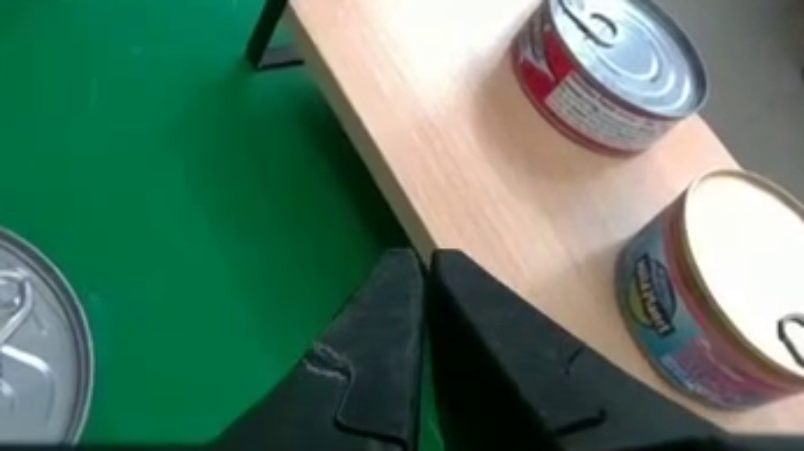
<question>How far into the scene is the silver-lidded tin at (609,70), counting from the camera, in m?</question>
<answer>Estimated at 0.323 m.</answer>
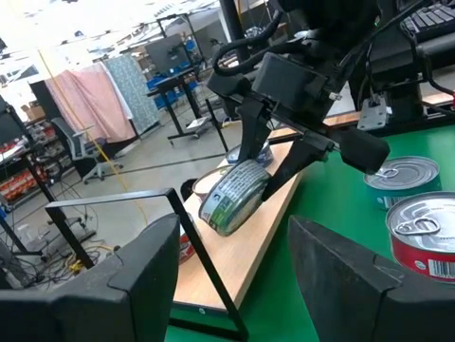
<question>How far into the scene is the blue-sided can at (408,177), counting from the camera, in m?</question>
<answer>Estimated at 0.382 m.</answer>
